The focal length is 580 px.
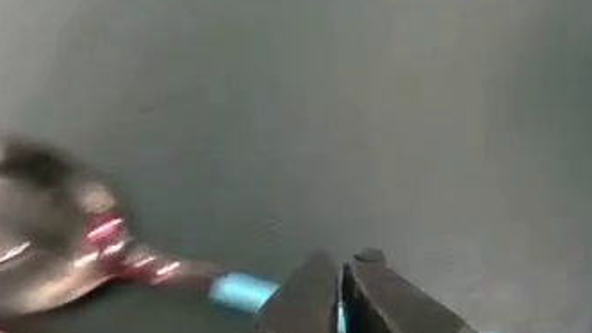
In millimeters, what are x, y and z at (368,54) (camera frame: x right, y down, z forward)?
(22, -34, 178)

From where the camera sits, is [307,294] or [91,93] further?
[91,93]

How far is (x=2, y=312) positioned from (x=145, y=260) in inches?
1.56

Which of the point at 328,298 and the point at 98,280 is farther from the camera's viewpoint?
the point at 98,280

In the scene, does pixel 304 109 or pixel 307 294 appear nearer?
pixel 307 294

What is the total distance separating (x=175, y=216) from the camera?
16.5 cm

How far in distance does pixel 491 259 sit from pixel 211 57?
0.332 ft

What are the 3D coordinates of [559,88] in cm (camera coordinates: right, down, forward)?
(7.8, -2.3, 17.3)

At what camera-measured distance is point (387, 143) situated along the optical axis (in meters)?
0.169

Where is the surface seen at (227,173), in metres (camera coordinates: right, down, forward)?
(-0.020, 0.002, 0.168)

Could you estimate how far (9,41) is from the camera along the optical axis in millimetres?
181

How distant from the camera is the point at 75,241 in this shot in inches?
5.95

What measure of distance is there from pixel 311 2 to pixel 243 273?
8.7 cm

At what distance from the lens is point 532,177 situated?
165 millimetres

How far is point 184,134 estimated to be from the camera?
0.171 metres

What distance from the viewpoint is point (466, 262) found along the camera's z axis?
0.523 feet

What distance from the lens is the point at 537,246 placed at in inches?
6.30

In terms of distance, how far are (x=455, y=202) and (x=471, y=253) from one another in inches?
0.59

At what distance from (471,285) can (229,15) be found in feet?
0.357

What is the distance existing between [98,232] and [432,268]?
3.58 inches

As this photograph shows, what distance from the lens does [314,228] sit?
16.3cm
